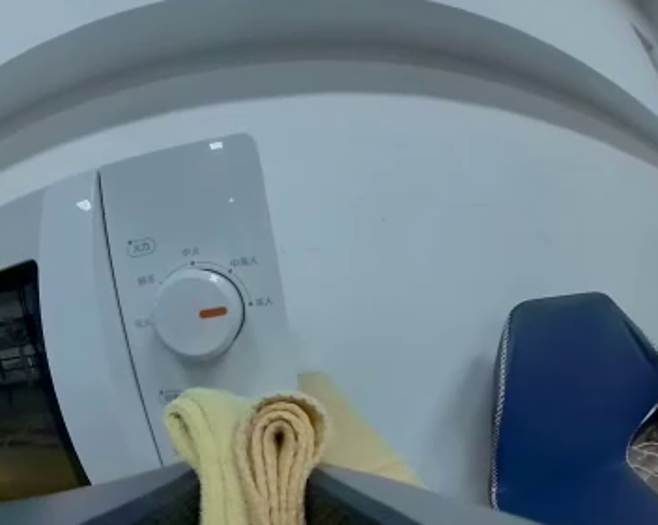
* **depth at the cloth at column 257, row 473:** 0.068 metres
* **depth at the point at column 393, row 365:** 0.589 metres
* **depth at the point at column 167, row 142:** 0.525 metres
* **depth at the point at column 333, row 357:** 0.556 metres
